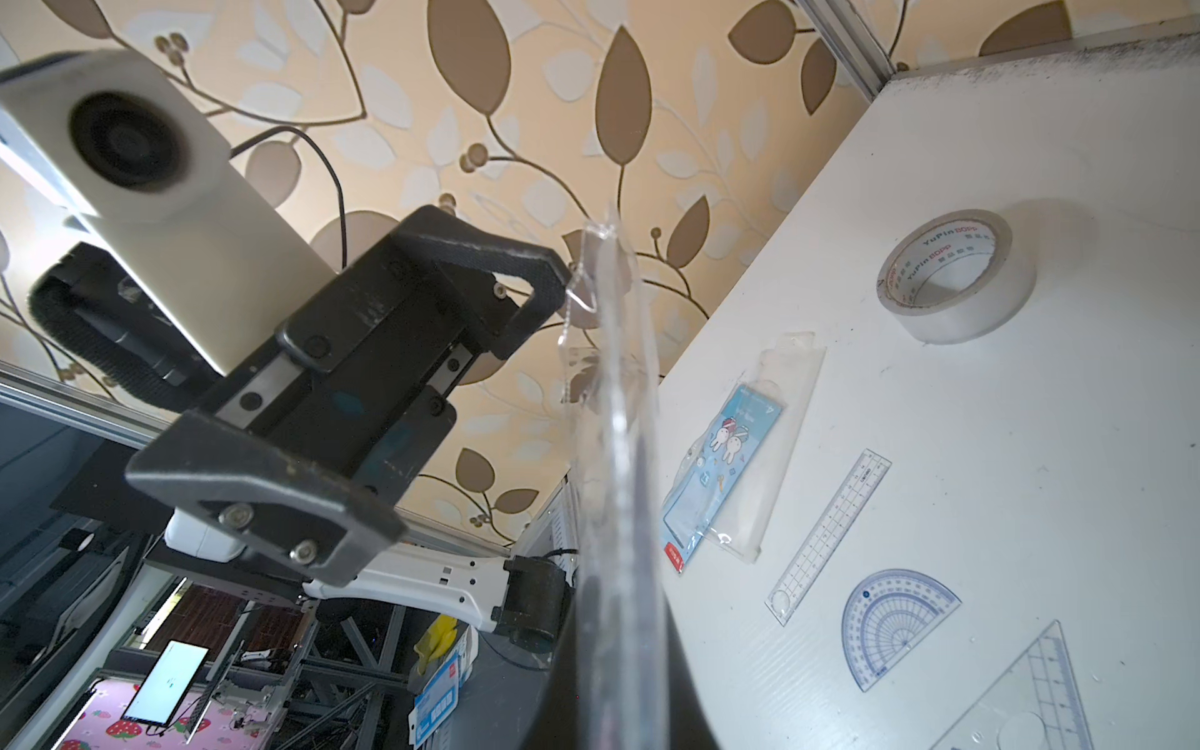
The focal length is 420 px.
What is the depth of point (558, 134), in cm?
59.9
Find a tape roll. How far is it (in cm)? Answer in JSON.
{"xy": [947, 277], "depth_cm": 38.3}
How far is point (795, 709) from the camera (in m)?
0.327
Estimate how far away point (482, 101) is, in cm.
56.5
